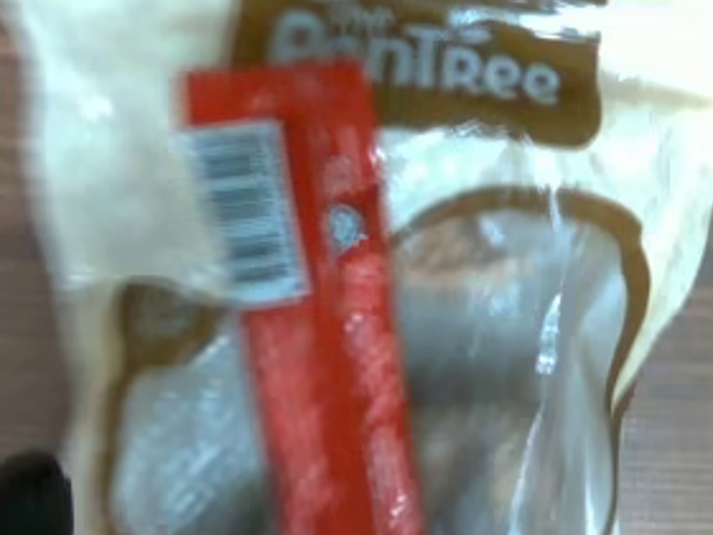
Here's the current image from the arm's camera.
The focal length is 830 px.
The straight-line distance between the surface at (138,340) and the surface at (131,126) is 4.8 centimetres.
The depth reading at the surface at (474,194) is 15.5 centimetres.
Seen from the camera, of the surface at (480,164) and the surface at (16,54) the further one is the surface at (16,54).
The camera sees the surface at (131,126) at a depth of 17.0 centimetres.
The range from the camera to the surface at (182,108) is 15.1 centimetres.
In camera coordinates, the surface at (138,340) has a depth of 19.2 centimetres.
